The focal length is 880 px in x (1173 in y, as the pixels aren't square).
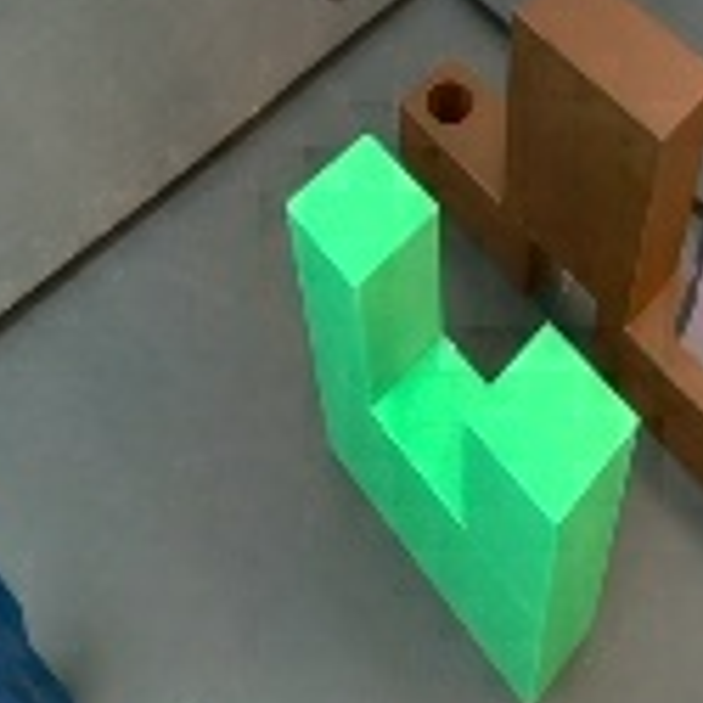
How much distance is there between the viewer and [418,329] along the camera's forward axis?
262mm

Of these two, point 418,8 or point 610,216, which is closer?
point 610,216

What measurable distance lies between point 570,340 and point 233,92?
0.17 metres

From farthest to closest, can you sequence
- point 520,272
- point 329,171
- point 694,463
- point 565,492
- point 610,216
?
1. point 520,272
2. point 694,463
3. point 610,216
4. point 329,171
5. point 565,492

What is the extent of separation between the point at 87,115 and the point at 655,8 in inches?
9.33

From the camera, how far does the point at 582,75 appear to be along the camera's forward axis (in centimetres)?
25.4

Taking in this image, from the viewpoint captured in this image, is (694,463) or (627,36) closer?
(627,36)

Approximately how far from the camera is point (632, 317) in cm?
29.6

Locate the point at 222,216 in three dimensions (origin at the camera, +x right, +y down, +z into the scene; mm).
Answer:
(-53, -43, 377)

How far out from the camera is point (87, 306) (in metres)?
0.36

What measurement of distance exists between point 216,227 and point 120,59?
63mm

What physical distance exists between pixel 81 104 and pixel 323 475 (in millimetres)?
150

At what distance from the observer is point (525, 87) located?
0.912 ft

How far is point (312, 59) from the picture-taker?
1.323 feet

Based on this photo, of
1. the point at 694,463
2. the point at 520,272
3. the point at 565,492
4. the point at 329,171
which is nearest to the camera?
the point at 565,492

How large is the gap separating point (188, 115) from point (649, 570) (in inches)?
9.10

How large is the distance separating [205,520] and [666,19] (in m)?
0.24

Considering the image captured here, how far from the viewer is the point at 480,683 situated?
0.28 m

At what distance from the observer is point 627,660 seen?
0.28 m

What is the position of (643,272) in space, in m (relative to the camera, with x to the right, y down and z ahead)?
(0.096, -0.019, 0.281)

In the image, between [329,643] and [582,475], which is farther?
[329,643]

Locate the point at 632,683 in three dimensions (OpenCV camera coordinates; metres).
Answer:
(0.090, 0.079, 0.275)

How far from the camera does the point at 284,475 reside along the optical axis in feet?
1.05
